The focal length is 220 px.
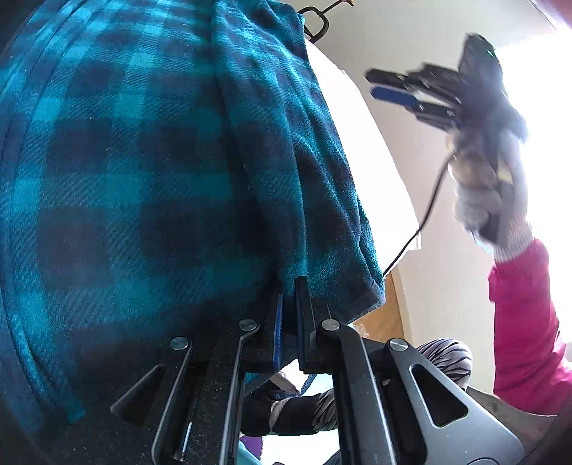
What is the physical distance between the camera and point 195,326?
0.343ft

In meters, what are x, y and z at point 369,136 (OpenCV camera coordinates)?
(0.208, -0.234, 0.494)

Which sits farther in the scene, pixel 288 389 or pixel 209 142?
pixel 288 389

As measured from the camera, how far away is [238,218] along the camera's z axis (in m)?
0.135

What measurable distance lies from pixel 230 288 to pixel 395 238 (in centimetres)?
36.4

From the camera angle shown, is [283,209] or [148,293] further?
[283,209]

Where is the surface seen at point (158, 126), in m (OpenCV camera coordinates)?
(-0.083, -0.065, 0.112)

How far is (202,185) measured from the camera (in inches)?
4.95

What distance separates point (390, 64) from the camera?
947 millimetres

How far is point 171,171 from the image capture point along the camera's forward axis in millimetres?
115

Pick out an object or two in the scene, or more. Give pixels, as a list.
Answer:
- pink sleeve (526, 322)

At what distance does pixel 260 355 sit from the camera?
0.066 metres

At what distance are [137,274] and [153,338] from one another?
36 mm

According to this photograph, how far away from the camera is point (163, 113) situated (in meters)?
0.115

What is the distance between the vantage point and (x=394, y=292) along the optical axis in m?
1.149

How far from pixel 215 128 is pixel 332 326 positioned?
14.1cm

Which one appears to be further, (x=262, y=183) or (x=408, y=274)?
(x=408, y=274)

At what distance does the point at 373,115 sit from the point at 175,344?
1365 mm
